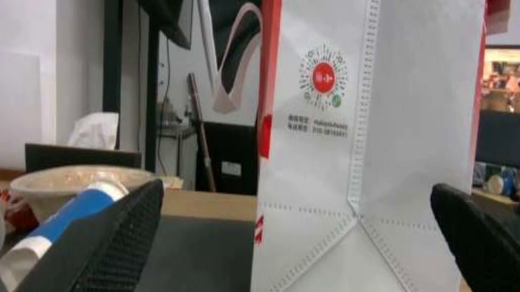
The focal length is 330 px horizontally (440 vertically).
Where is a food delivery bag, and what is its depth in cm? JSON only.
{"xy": [367, 168], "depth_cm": 29.2}
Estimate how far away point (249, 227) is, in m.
0.593
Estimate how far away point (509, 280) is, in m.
0.085
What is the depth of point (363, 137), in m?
0.290
